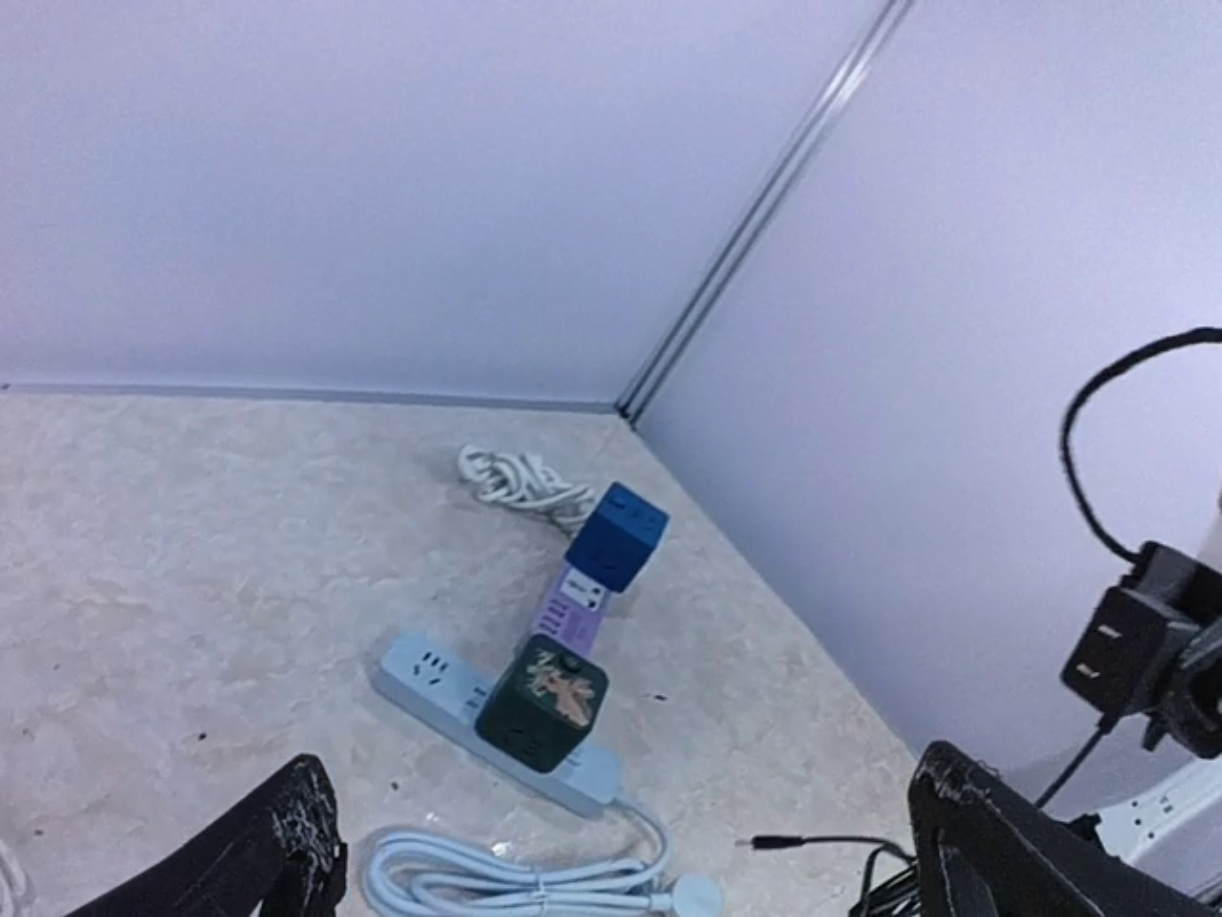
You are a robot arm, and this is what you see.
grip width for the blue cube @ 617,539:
0.06 m
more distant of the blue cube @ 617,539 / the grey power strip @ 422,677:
the blue cube
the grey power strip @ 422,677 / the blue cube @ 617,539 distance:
0.20 m
